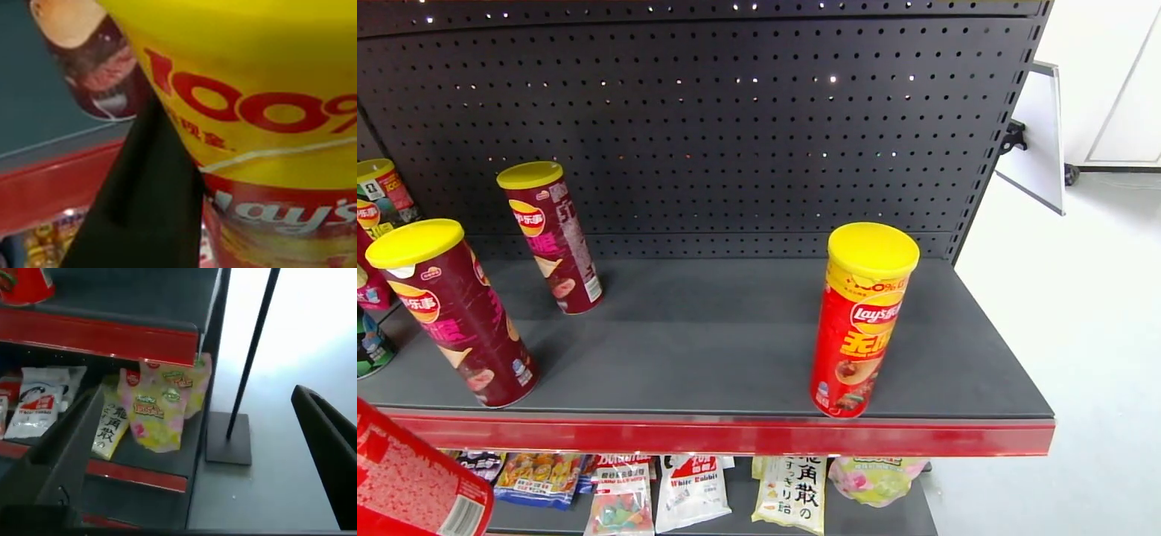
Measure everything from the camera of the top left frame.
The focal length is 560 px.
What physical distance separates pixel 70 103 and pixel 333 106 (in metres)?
0.311

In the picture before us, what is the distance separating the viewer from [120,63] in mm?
299

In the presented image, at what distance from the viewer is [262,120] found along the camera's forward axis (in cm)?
6.1

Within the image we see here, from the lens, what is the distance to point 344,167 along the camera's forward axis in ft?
0.225

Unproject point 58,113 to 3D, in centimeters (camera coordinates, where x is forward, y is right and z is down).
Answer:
(35.2, -7.1, -1.3)

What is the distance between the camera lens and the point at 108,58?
29.6 centimetres

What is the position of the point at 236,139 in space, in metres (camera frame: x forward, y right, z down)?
(0.067, 0.007, 0.001)

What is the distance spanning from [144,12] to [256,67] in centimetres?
1.1

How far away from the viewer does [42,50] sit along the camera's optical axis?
1.274 ft

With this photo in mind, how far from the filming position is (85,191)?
0.345 m

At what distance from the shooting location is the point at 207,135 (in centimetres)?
7.1

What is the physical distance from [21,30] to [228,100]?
0.369 metres

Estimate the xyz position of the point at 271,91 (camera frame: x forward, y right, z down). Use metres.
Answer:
(0.055, 0.009, -0.004)

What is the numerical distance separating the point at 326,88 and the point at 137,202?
41 millimetres

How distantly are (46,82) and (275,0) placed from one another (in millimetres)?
338

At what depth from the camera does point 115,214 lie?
8.5 cm

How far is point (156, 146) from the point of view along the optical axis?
94mm
